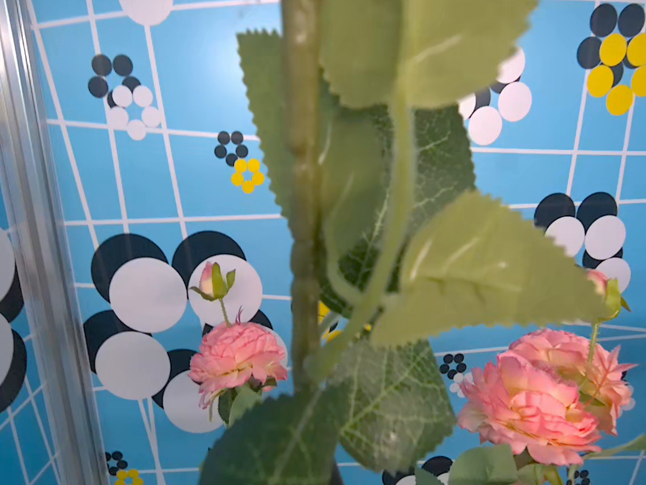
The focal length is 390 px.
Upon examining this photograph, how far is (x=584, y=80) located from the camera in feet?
1.59

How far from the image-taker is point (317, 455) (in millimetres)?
70

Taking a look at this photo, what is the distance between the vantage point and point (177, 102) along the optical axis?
0.42 metres

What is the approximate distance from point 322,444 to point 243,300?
0.43m

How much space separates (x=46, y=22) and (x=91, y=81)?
0.212ft

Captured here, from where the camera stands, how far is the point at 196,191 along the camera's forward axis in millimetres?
446

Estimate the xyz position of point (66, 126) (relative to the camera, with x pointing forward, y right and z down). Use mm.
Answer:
(406, -282, -119)

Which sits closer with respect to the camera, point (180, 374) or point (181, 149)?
point (181, 149)

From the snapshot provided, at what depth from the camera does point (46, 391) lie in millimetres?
431

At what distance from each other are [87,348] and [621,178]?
2.324 feet

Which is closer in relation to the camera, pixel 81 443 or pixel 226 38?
pixel 226 38

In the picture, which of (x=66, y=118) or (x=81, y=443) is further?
(x=81, y=443)

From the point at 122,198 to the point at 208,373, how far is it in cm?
24.6

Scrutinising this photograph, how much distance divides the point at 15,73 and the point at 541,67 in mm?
571

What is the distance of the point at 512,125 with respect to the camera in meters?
0.49

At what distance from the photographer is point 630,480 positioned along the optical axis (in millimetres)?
642

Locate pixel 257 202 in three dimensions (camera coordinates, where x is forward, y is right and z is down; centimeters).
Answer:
(46.2, -8.0, -4.5)

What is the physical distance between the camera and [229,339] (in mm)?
302

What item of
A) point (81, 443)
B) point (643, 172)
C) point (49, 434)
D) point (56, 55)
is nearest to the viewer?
point (56, 55)

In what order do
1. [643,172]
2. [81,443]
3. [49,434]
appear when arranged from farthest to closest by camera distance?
[643,172] > [81,443] > [49,434]

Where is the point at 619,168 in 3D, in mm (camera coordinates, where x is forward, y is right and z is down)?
(517, 373, -86)

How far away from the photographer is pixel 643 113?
505 mm

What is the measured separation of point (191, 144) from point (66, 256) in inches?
7.62
